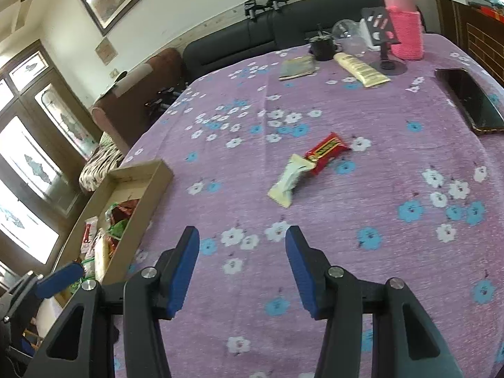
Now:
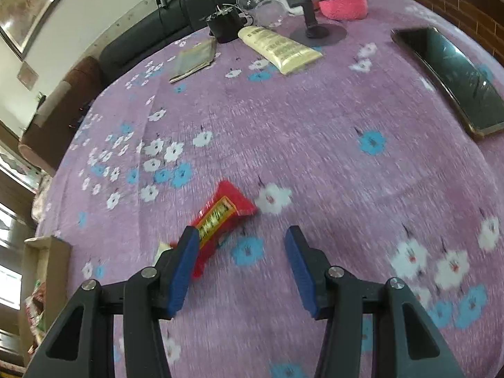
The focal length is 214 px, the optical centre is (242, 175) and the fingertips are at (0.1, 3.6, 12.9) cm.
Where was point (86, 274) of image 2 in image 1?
[192, 191]
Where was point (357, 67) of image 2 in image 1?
[410, 89]
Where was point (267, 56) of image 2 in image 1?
[355, 75]
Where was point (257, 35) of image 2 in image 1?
[348, 60]
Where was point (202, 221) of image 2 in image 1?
[319, 149]
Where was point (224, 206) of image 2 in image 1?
[335, 141]
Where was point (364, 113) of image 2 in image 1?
[412, 113]
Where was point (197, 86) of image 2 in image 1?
[305, 85]
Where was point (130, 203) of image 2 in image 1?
[254, 144]
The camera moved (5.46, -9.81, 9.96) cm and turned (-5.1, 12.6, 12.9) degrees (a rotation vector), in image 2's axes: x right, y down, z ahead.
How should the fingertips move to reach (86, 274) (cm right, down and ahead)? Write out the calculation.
In image 1: (192, 191)
Lens distortion: too large to triangulate
Depth ≈ 18.3 cm
Right of the camera ≈ -18.8 cm
Down from the camera ≈ 11.9 cm
From the fingertips = (right, down, depth) - fingertips = (-18.8, 11.9, 18.3) - (0.1, 3.6, 12.9) = (-18.9, 8.3, 5.4) cm
Between the fingers? no
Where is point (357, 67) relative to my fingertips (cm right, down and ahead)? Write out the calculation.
In image 1: (410, 89)
Lens distortion: too large to triangulate
Depth ≈ 16.9 cm
Right of the camera ≈ 11.4 cm
Down from the camera ≈ -10.7 cm
From the fingertips = (right, down, depth) - fingertips = (11.4, -10.7, 16.9) - (0.1, 3.6, 12.9) = (11.3, -14.3, 4.0) cm
Between the fingers? no
